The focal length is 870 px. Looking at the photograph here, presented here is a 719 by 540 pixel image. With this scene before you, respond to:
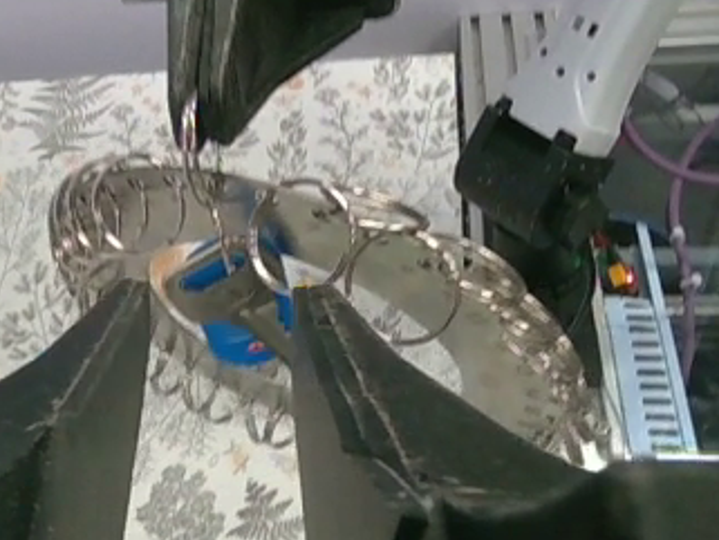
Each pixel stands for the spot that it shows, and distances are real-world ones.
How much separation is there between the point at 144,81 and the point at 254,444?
0.425 m

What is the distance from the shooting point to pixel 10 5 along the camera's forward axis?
85.8cm

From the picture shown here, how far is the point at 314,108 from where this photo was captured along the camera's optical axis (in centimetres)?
80.5

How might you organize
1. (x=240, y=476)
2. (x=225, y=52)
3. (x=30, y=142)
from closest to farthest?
(x=225, y=52) < (x=240, y=476) < (x=30, y=142)

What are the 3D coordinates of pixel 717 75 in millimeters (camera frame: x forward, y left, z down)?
(825, -322, -178)

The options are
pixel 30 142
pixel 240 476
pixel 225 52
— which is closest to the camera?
pixel 225 52

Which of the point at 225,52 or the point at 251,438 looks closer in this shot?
the point at 225,52

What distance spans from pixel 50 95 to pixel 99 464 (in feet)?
2.713

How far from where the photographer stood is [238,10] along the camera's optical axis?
165mm

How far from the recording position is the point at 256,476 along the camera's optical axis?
584mm

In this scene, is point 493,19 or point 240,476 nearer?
point 240,476

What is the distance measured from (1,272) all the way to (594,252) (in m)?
0.477

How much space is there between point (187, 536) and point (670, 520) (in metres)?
0.562

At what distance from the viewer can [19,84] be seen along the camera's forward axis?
34.31 inches

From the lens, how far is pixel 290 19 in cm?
20.6

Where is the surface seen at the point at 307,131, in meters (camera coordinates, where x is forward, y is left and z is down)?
(0.786, 0.048, -0.126)

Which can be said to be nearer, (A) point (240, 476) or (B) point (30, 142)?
(A) point (240, 476)

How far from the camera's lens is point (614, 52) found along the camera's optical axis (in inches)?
20.40

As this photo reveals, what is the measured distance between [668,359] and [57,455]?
0.582 meters

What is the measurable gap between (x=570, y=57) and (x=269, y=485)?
12.89 inches

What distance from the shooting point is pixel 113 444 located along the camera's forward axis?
120 mm

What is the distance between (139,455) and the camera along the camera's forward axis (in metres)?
0.598

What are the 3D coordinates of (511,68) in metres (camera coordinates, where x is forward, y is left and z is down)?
(0.821, -0.139, -0.188)
